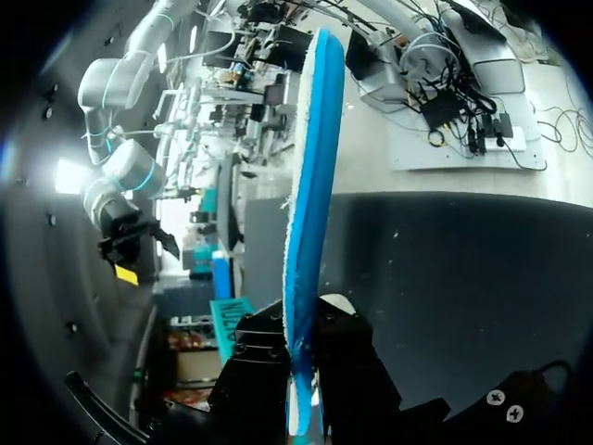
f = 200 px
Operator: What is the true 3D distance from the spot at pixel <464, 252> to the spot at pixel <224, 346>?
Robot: 58.0 centimeters
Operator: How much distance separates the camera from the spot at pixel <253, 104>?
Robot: 198.9 centimeters
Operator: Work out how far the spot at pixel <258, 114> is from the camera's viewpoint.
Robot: 205.9 centimeters
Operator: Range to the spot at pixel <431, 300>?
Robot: 14.0 centimeters
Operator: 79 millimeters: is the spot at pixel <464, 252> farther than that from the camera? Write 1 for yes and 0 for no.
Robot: 1
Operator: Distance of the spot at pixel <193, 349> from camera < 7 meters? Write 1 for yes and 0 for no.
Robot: 1
